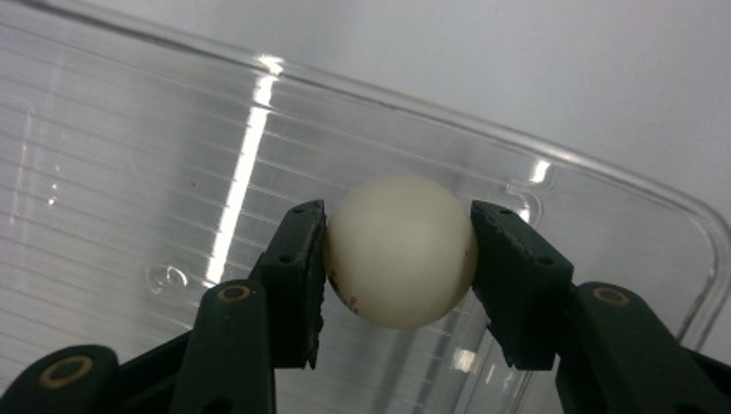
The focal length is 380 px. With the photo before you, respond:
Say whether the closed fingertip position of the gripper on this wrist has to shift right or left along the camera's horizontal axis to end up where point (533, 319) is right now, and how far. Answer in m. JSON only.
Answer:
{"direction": "right", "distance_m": 0.022}

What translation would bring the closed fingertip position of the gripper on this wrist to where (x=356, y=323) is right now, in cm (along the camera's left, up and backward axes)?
(1.3, -3.9, -3.8)

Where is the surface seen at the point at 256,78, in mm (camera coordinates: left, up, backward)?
(42, 49, -143)

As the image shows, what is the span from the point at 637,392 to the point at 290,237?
0.07 m

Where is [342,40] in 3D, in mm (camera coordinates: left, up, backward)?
(9, 62, -139)

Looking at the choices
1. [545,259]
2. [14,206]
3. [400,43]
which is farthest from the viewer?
[14,206]

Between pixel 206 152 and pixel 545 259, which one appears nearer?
pixel 545 259

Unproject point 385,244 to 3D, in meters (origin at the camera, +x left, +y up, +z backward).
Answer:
(-0.004, -0.008, -0.079)

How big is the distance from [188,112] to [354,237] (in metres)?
0.10

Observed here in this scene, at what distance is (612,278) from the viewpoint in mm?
141

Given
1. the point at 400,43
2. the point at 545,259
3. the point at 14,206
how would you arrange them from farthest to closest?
the point at 14,206 > the point at 400,43 > the point at 545,259

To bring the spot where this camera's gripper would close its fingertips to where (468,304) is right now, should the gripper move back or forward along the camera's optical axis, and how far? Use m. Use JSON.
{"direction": "forward", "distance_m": 0.032}

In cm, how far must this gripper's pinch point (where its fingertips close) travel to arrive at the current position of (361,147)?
4.3

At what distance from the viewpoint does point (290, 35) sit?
0.14 meters

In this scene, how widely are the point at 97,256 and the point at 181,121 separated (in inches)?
2.74

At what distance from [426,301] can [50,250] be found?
170mm

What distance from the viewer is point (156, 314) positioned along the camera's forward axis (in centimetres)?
15.9

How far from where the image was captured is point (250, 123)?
0.14m

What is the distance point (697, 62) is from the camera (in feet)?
0.42

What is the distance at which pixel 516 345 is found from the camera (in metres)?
0.07

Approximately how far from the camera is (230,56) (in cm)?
14.3

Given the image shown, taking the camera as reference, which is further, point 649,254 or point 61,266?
point 61,266

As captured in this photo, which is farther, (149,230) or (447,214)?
(149,230)

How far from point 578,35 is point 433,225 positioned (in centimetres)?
10.1

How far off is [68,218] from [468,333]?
17.3cm

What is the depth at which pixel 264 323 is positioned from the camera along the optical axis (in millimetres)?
61

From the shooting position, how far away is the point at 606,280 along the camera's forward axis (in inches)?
5.57
